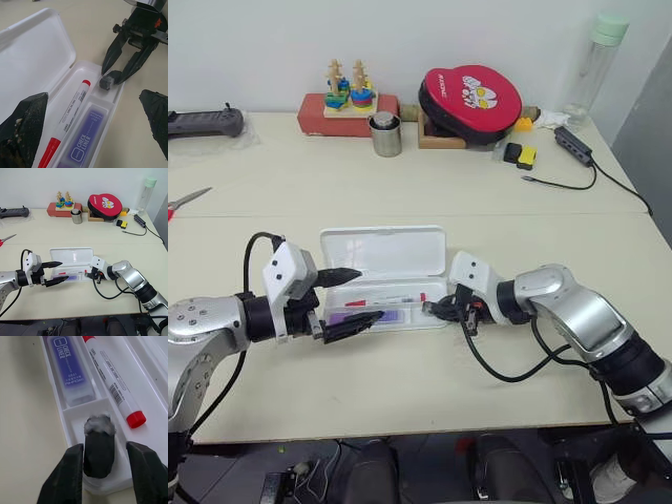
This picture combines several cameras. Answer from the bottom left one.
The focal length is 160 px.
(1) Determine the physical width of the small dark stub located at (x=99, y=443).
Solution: 1.9 cm
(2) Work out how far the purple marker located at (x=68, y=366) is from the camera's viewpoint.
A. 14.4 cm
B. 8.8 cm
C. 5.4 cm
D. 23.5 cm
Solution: A
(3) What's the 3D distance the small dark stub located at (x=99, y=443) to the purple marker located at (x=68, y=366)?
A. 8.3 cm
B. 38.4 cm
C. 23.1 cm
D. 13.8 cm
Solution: A
